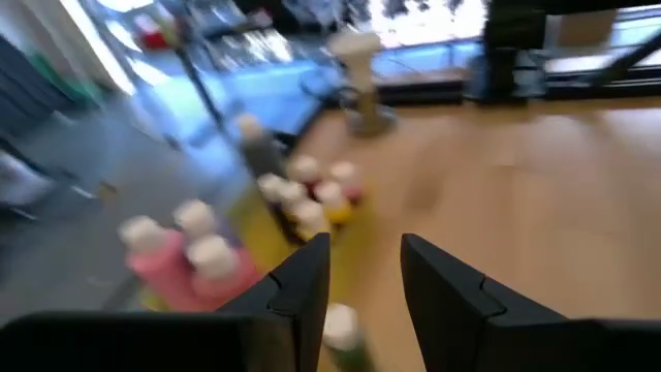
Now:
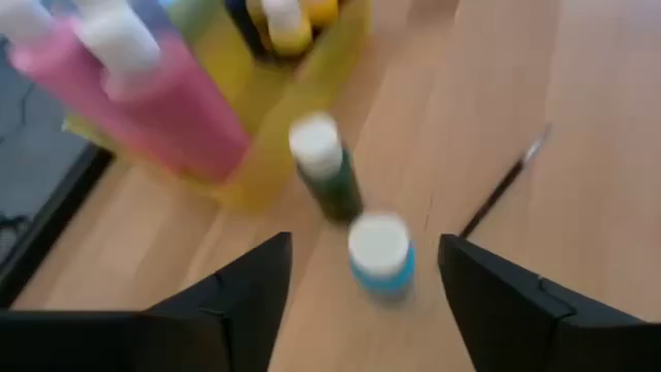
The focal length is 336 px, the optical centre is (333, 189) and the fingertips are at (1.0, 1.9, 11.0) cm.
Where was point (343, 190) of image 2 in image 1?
[362, 360]
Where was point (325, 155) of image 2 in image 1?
[347, 334]
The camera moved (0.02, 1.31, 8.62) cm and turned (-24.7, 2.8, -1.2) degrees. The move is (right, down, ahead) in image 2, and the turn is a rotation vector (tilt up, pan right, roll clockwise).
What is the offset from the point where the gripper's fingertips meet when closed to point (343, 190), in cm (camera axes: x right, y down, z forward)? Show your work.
Same point in image 1: (362, 360)
Lens distortion: small, but the parallax is too slight for a reliable depth
Depth by eye ≈ 21.2 cm
Right of the camera = (x − centre x) × depth / focal length = (343 − 333) × 21.2 / 336 = 0.6 cm
Down from the camera = (y − centre y) × depth / focal length = (190 − 189) × 21.2 / 336 = 0.1 cm
Offset = (right, down, depth) − fingertips = (0.6, 0.1, 21.2) − (1.0, 1.9, 11.0) = (-0.4, -1.8, 10.2) cm
Between the fingers? no
